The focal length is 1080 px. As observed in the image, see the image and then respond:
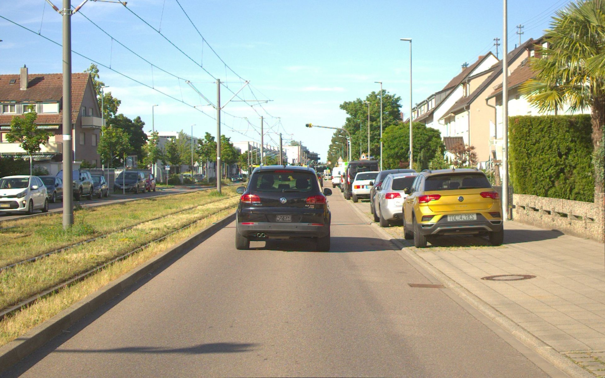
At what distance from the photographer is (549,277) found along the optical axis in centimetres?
1512

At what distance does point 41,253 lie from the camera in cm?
1970

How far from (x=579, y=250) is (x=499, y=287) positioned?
18.8 ft

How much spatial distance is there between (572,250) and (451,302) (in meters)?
7.06

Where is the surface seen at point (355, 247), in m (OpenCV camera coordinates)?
(1.13, 1.27, 22.21)

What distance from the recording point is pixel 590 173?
93.8 ft

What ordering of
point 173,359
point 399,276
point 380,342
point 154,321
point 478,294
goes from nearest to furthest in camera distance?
point 173,359, point 380,342, point 154,321, point 478,294, point 399,276

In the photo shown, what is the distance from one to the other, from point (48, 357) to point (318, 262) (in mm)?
9903

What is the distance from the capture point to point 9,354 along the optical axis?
8.20 metres

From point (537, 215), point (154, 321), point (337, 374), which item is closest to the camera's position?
point (337, 374)

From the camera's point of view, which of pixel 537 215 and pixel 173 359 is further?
pixel 537 215

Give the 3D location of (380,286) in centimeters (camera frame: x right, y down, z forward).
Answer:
(110, 138, 1483)

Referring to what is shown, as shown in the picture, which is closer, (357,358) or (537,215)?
(357,358)

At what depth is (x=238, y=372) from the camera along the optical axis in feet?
27.0

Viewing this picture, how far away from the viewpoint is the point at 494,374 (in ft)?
27.6

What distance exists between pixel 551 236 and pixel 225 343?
14727mm

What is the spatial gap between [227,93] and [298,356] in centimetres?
5765

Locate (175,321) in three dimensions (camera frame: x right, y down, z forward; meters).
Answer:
(-1.28, 1.38, 11.07)

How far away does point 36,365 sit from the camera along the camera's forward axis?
8.36 m

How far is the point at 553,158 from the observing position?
93.7ft

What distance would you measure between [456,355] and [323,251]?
11.7m

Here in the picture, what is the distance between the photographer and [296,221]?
20.1 meters

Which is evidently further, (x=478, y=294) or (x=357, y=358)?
(x=478, y=294)
